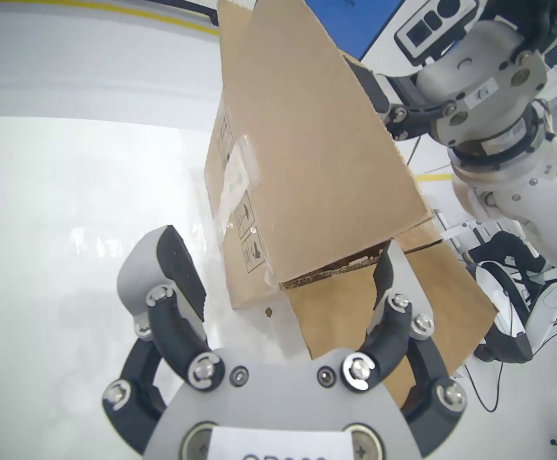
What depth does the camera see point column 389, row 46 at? Estimated at 2.4 meters.
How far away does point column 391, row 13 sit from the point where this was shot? I'd estimate 2.0 meters.
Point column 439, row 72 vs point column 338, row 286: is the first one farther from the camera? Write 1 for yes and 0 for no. 0
